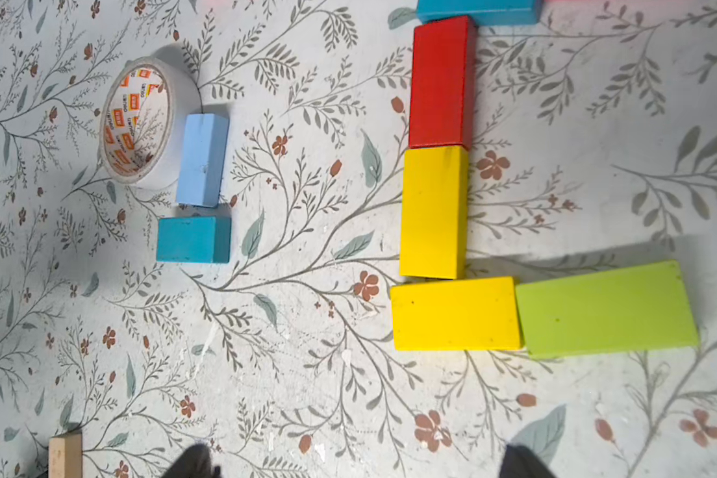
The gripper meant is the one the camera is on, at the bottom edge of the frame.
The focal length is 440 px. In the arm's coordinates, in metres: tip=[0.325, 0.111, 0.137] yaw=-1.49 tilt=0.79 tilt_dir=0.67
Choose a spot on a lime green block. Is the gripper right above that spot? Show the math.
Lime green block: at (606, 310)
Going straight down, the gripper lands at: (499, 378)
Error right in the image ≈ 0.048 m
Error up in the image ≈ 0.031 m
Image right, in the arm's axes = (cos(yaw), sin(yaw)) = (cos(-1.49), sin(-1.49)) = (0.081, -0.997)
Image up, in the arm's axes = (-sin(yaw), cos(yaw)) = (0.997, 0.081)
Move = error right · image right + error up · image up = 0.048 · (0.081, -0.997) + 0.031 · (0.997, 0.081) = (0.035, -0.045) m
Goal = tip + move = (0.325, 0.111) + (0.035, -0.045) = (0.360, 0.066) m
Length of the move = √(0.035² + (-0.045)²) = 0.057 m
Lined up (within 0.02 m)? 0.057 ≥ 0.02, so no
